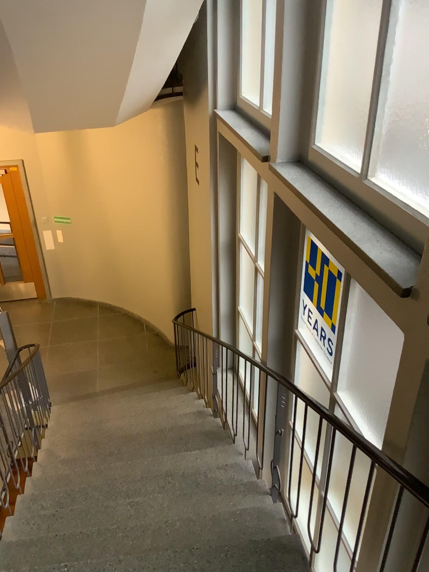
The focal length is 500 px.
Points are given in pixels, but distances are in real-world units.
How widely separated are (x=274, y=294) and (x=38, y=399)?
8.89 ft

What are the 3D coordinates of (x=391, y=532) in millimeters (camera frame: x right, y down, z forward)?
(661, 921, 1903)

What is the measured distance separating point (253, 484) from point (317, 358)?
101cm

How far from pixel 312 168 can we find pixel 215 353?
231 cm

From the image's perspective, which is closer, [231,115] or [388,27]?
[388,27]

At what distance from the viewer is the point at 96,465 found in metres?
3.78

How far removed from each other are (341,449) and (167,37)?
2.72 meters

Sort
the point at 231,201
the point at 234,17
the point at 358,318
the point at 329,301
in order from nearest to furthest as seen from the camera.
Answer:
the point at 358,318
the point at 329,301
the point at 234,17
the point at 231,201

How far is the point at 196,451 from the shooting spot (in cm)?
396

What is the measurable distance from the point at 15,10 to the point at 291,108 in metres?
1.54

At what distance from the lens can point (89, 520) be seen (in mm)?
2926

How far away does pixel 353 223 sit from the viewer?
2171mm

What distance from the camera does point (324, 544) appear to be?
94.7 inches

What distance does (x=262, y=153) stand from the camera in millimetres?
3199

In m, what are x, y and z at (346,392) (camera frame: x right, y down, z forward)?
(0.73, 0.59, 2.82)

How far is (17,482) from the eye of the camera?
3.37 metres

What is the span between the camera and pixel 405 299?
1.74 meters

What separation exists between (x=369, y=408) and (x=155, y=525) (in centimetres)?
135

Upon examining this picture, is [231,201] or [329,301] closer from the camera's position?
[329,301]

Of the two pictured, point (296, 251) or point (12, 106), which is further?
point (12, 106)

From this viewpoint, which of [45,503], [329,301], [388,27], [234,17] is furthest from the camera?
[234,17]

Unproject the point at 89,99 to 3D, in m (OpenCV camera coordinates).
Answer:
(-1.00, -1.49, 4.00)

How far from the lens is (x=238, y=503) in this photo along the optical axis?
3.10m
